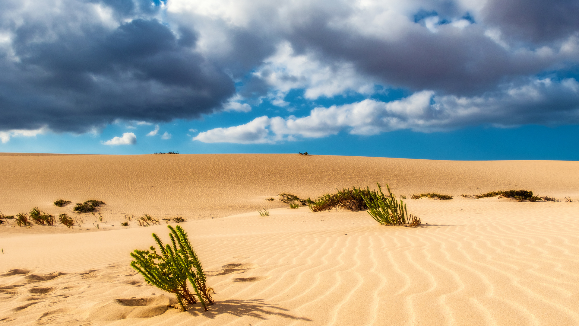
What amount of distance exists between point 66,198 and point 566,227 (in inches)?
833

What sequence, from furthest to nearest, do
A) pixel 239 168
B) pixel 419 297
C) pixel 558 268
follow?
pixel 239 168, pixel 558 268, pixel 419 297

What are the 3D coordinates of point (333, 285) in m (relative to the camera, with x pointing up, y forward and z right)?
(-1.05, 2.66, 0.38)

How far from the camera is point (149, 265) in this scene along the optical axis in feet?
7.79

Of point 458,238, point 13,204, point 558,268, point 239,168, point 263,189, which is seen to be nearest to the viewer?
point 558,268

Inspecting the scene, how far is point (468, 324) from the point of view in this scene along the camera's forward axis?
72.4 inches

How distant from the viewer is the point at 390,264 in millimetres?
3287

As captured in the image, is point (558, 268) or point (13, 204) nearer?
point (558, 268)

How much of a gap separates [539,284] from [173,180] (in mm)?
22829

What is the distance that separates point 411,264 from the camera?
3.21 meters

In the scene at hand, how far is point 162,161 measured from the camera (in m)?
28.1

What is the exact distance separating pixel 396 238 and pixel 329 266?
233 cm

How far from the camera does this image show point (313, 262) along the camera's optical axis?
3.69 m

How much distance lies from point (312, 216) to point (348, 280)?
7.96m

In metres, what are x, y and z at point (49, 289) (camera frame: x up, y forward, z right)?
(-1.27, 3.11, -2.41)

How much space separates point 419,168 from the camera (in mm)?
28875

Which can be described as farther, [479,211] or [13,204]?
[13,204]

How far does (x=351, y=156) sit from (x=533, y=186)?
17.5 metres

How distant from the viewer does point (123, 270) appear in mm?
3879

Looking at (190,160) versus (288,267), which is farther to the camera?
(190,160)

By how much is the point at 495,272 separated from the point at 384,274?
0.96m

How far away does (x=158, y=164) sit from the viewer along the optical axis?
26.9 m

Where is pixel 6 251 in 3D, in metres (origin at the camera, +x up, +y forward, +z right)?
(-1.59, 5.57, -5.10)
